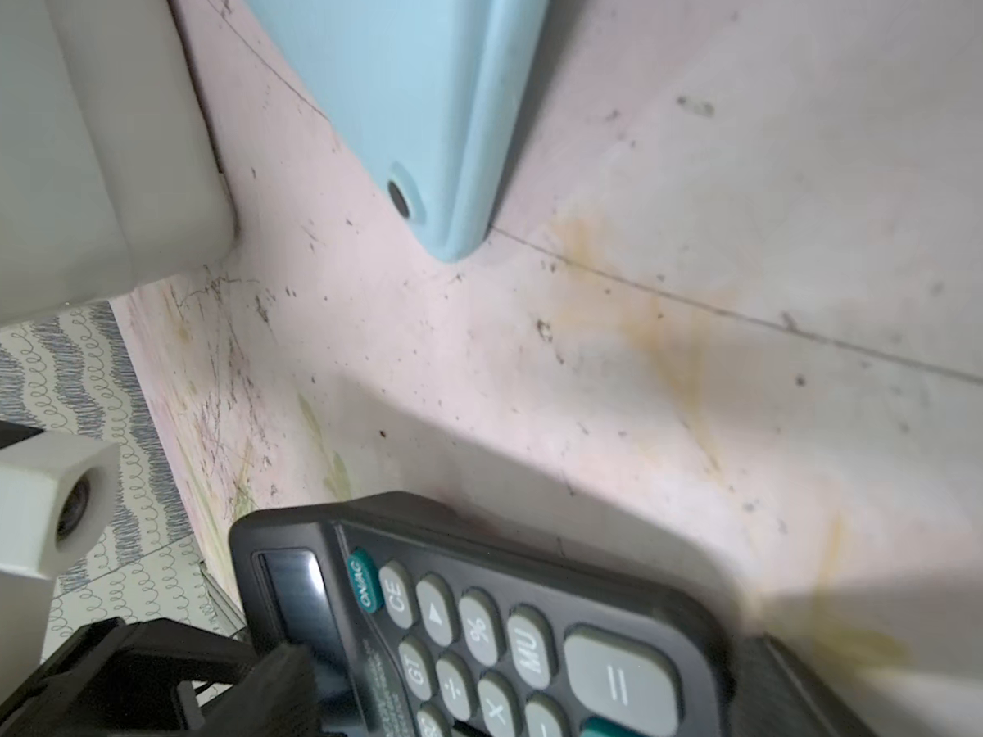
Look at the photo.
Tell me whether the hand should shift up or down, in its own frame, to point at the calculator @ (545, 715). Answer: down
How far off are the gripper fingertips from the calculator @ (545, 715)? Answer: approximately 1.2 inches
